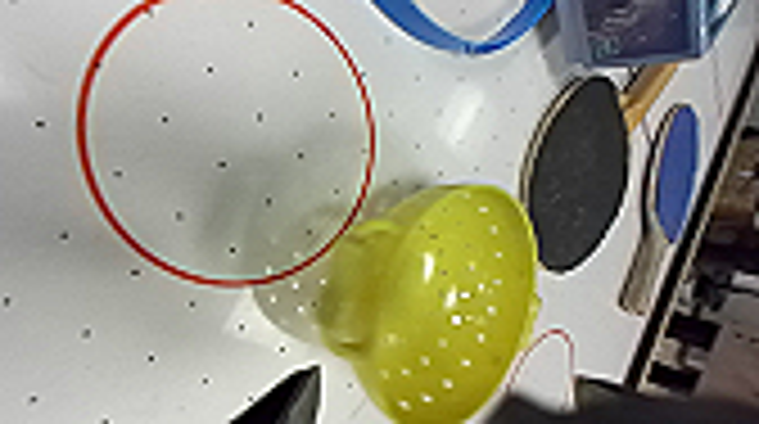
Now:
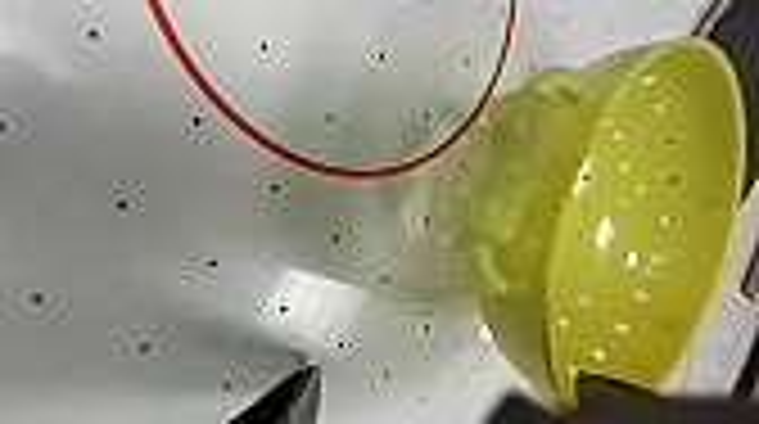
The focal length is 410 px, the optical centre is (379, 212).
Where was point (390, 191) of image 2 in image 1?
[282, 289]
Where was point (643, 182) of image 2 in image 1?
[485, 256]
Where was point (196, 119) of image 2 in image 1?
[134, 270]
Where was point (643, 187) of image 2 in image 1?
[485, 260]
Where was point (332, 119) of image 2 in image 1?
[233, 250]
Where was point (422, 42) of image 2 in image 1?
[299, 186]
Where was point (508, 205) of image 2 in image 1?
[354, 304]
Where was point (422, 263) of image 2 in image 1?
[313, 333]
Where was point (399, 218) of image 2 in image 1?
[291, 305]
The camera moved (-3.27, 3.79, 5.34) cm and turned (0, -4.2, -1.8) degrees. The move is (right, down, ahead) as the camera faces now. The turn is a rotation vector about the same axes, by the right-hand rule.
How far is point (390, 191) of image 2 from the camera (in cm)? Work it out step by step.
Same point in image 1: (282, 289)
Lens distortion: small
With the camera's turn undone = (282, 289) rotated by (0, 4.2, 1.8) degrees = (311, 285)
Disparity in y = 285 - 191 = 94 px
Pixels from centre = 285 - 212 = 73 px
Depth = (focal length · move down - pixels from centre · move ahead) / disparity = (410 · 3.79 - 73 · 5.34) / 94 = (1553.9 - 389.82) / 94 = 1164.08 / 94 = 12.4 cm
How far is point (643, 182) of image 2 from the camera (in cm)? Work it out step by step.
Same point in image 1: (485, 256)
Lens distortion: small
With the camera's turn undone = (485, 256) rotated by (0, 4.2, 1.8) degrees = (516, 261)
Disparity in x = 516 - 643 = -127 px
Pixels from centre = 516 - 379 = 137 px
Depth = (focal length · move right - pixels from centre · move ahead) / disparity = (410 · (-3.27) - 137 · 5.34) / (-127) = (-1340.7 - 731.58) / (-127) = -2072.28 / (-127) = 16.3 cm
